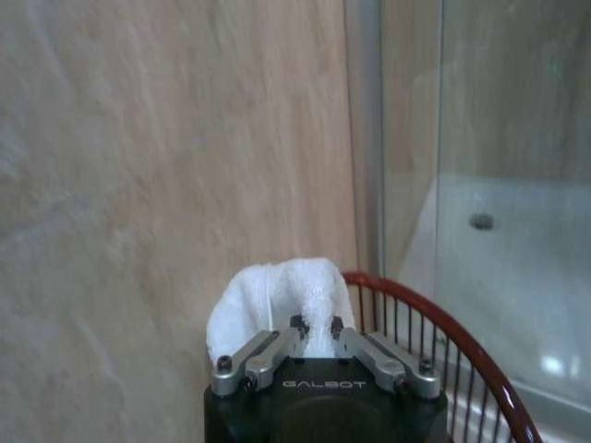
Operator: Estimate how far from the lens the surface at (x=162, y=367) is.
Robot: Approx. 24.7 cm
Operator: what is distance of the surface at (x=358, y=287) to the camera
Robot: Approx. 40.9 cm
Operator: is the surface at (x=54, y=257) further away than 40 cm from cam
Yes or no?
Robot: No
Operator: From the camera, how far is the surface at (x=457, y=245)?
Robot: Approx. 47.3 cm
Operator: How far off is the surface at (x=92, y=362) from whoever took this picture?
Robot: Approx. 20.1 cm
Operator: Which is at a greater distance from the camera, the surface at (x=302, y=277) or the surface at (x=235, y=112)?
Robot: The surface at (x=235, y=112)
